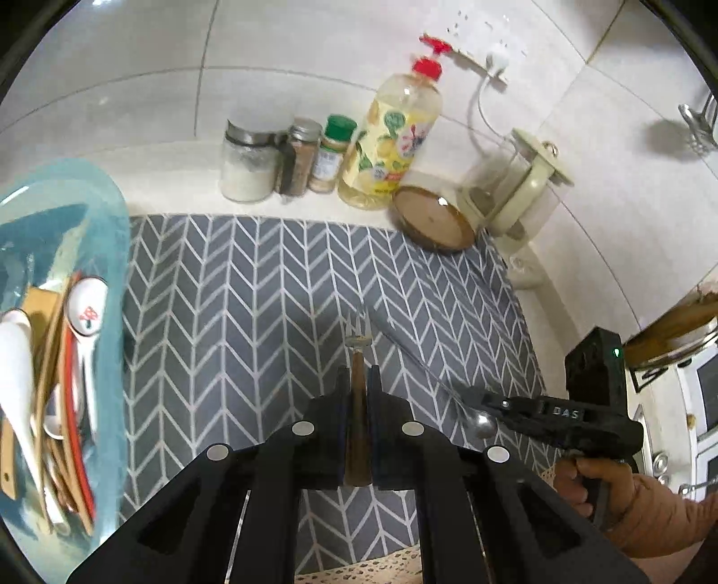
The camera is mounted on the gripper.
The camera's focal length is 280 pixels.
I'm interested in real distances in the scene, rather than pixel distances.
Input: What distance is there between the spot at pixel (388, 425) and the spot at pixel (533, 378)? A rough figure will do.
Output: 347 mm.
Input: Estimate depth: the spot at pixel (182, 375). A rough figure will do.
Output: 188 mm.
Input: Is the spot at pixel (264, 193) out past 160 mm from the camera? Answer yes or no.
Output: Yes.
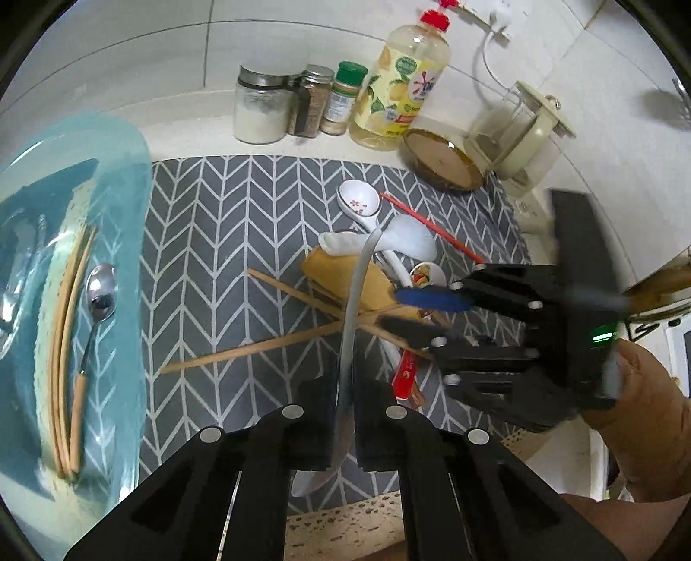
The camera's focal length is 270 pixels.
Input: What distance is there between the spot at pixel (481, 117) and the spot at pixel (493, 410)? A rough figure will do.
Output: 538 mm.
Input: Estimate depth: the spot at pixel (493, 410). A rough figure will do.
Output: 119 mm.
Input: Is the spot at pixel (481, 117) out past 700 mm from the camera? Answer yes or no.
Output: No.
